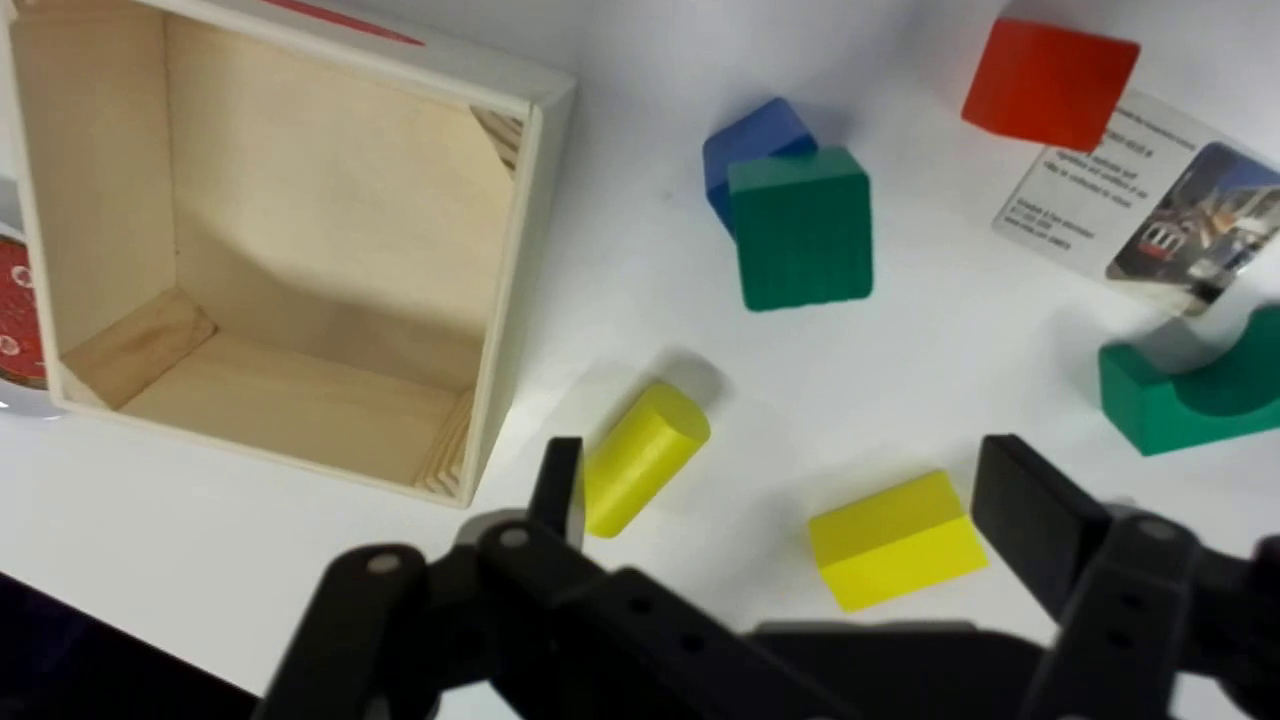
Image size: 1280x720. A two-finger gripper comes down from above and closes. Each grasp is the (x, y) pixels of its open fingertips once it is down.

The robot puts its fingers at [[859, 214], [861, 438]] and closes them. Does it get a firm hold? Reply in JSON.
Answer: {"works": false, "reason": "finger_hits_object"}

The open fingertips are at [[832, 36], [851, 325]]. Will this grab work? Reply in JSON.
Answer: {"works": true}

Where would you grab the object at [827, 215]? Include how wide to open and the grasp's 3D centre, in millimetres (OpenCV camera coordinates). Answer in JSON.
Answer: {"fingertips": [[681, 233], [900, 166]], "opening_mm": 56, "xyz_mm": [36, -42, 185]}

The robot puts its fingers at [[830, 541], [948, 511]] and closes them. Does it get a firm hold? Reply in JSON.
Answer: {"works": false, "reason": "too_narrow"}

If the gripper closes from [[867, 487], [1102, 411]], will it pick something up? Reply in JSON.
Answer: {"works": false, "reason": "finger_hits_object"}

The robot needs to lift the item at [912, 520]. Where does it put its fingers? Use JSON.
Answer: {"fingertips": [[781, 524], [996, 528]]}

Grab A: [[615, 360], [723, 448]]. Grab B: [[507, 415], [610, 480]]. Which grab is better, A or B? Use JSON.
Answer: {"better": "A", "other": "finger_hits_object"}

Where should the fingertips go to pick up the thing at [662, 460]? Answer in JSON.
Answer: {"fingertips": [[581, 412], [683, 477]]}

